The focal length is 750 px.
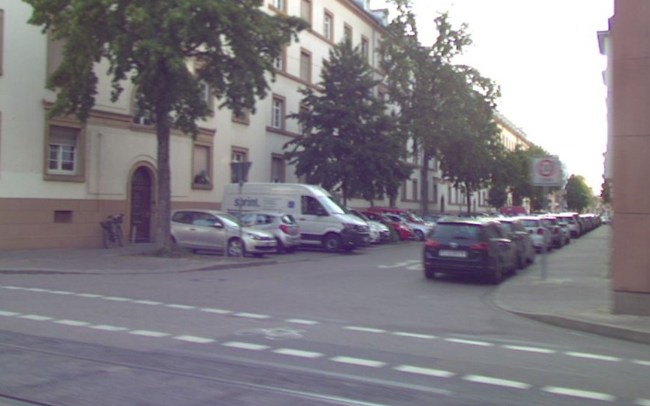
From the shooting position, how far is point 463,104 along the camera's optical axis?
5242 centimetres

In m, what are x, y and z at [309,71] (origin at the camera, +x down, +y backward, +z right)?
(-7.59, -44.41, -0.97)

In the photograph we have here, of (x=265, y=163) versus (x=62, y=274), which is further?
(x=265, y=163)

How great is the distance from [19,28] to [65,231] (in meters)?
6.77

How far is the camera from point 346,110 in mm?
38499

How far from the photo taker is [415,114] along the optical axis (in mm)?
51424

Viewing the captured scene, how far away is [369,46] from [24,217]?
119 feet

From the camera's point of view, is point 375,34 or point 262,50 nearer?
point 262,50

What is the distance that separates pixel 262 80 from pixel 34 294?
11942mm

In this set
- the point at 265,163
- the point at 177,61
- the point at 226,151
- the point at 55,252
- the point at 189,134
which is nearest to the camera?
the point at 177,61

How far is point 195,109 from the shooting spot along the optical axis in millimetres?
24386

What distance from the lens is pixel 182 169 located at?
30.7 meters

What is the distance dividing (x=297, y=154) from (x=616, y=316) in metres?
29.4

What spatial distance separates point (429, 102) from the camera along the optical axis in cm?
5099

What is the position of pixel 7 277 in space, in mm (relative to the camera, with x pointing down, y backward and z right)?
(1647, -16820, -7223)

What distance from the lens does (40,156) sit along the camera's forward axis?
24474mm

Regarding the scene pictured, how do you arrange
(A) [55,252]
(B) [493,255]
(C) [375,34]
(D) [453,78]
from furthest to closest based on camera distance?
(C) [375,34], (D) [453,78], (A) [55,252], (B) [493,255]

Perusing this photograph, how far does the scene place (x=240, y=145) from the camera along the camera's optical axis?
35613 mm

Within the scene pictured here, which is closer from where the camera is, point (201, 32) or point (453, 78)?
point (201, 32)

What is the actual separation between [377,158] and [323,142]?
276cm

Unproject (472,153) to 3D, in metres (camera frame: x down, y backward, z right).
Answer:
(-3.19, -50.27, 9.70)

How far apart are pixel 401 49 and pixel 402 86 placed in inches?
470

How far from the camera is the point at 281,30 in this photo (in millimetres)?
23733
